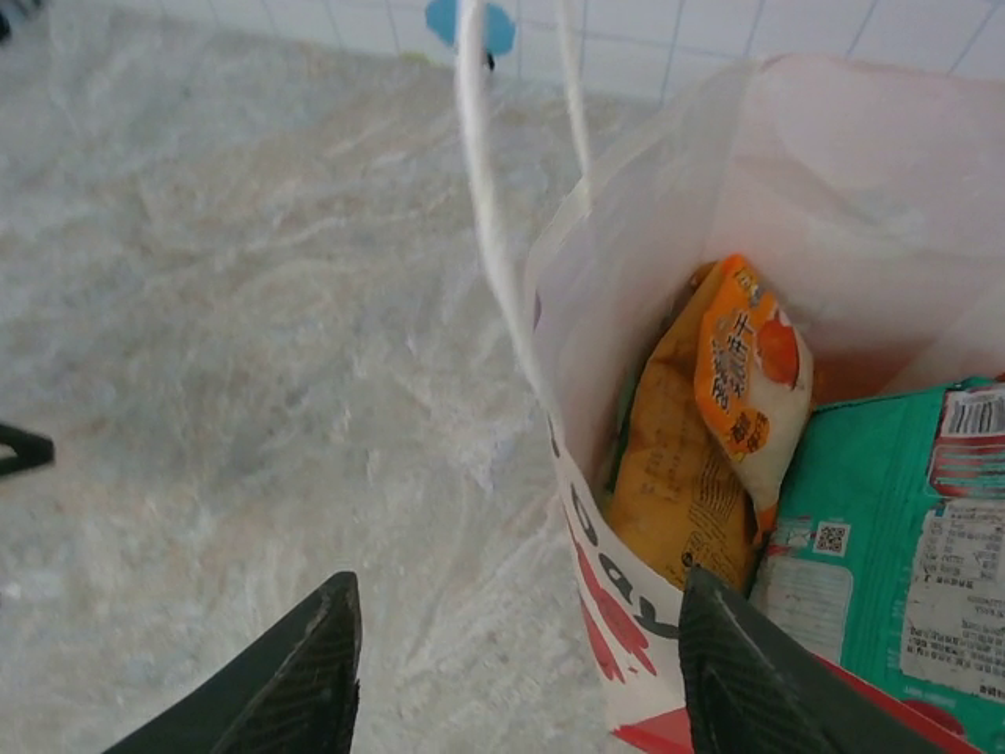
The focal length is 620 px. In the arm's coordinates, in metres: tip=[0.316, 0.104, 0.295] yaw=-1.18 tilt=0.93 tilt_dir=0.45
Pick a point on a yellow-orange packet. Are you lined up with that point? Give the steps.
Yellow-orange packet: pixel (676, 489)
Where the gripper would land if lowered straight down: (562, 669)
Gap right in the picture ~ 0.048 m
Gap up in the picture ~ 0.057 m
Picture right, in the arm's axes = (cos(yaw), sin(yaw)) = (cos(-1.18), sin(-1.18)) = (0.381, -0.925)
Picture up, in the arm's axes = (-sin(yaw), cos(yaw)) = (0.925, 0.381)
Move = gap right * picture right + gap up * picture up = 0.048 * (0.381, -0.925) + 0.057 * (0.925, 0.381) = (0.071, -0.023) m
Goal = tip + move = (0.316, 0.104) + (0.071, -0.023) = (0.387, 0.081) m
Length of the move = sqrt(0.071**2 + (-0.023)**2) = 0.075 m
Lined up (within 0.02 m)? 0.075 >= 0.02, so no
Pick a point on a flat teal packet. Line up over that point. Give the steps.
Flat teal packet: pixel (888, 549)
Where the gripper would land if lowered straight down: (562, 669)
Gap right in the picture ~ 0.114 m
Gap up in the picture ~ 0.031 m
Picture right, in the arm's axes = (cos(yaw), sin(yaw)) = (cos(-1.18), sin(-1.18)) = (0.381, -0.925)
Picture up, in the arm's axes = (-sin(yaw), cos(yaw)) = (0.925, 0.381)
Move = gap right * picture right + gap up * picture up = 0.114 * (0.381, -0.925) + 0.031 * (0.925, 0.381) = (0.072, -0.094) m
Goal = tip + move = (0.316, 0.104) + (0.072, -0.094) = (0.388, 0.010) m
Length of the move = sqrt(0.072**2 + (-0.094)**2) = 0.118 m
Lined up already (within 0.02 m)? 0.118 >= 0.02, so no
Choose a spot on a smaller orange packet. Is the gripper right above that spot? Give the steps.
Smaller orange packet: pixel (751, 377)
Where the gripper would land if lowered straight down: (562, 669)
Gap right in the picture ~ 0.082 m
Gap up in the picture ~ 0.100 m
Picture right, in the arm's axes = (cos(yaw), sin(yaw)) = (cos(-1.18), sin(-1.18)) = (0.381, -0.925)
Picture up, in the arm's axes = (-sin(yaw), cos(yaw)) = (0.925, 0.381)
Move = gap right * picture right + gap up * picture up = 0.082 * (0.381, -0.925) + 0.100 * (0.925, 0.381) = (0.124, -0.038) m
Goal = tip + move = (0.316, 0.104) + (0.124, -0.038) = (0.440, 0.066) m
Length of the move = sqrt(0.124**2 + (-0.038)**2) = 0.130 m
Lined up (within 0.02 m)? 0.130 >= 0.02, so no
